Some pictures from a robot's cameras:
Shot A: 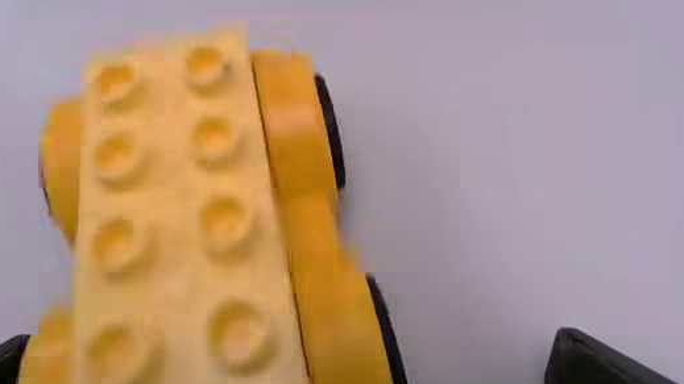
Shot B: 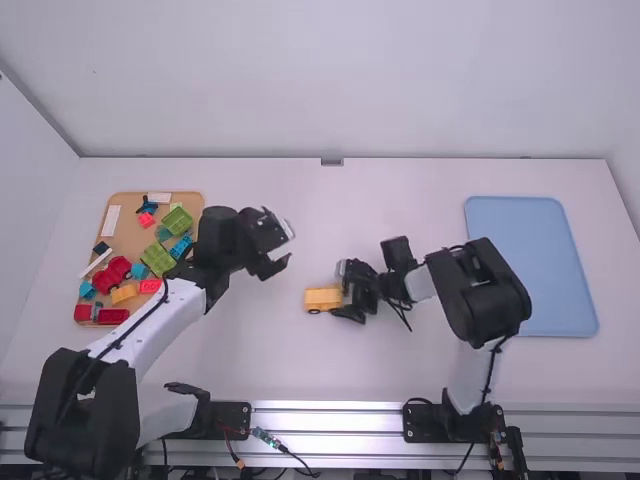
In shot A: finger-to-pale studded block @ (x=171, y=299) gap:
3 centimeters.
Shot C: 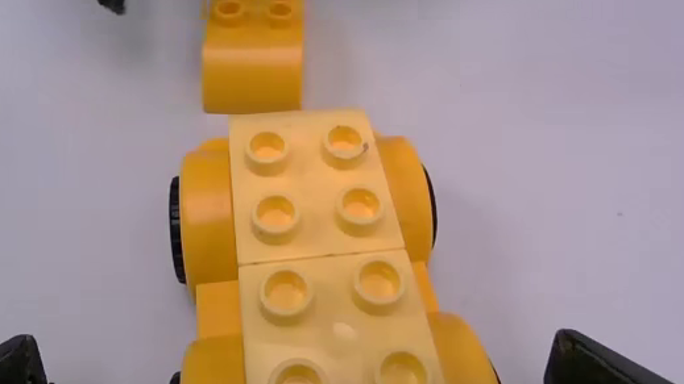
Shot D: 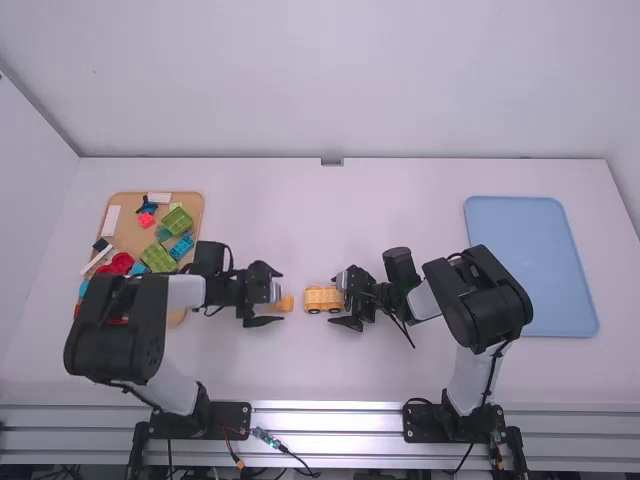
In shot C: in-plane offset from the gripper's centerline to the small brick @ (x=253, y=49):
Left by 1 centimeter, then up by 4 centimeters.
